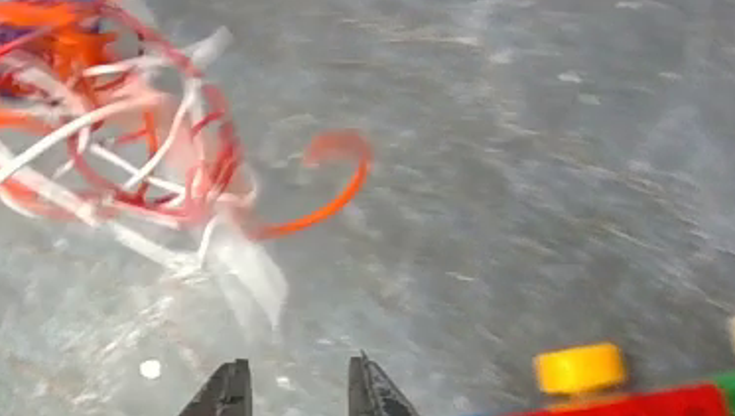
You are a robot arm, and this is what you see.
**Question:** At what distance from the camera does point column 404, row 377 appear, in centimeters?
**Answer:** Around 31.4 centimeters

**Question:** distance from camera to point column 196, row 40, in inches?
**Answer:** Around 13.7 inches

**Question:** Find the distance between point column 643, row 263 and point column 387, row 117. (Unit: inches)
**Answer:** Around 4.2 inches

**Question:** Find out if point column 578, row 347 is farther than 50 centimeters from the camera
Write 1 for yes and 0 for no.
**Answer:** 0

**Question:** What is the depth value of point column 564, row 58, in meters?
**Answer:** Around 0.322 meters

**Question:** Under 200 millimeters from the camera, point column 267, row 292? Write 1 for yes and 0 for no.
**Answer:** 0

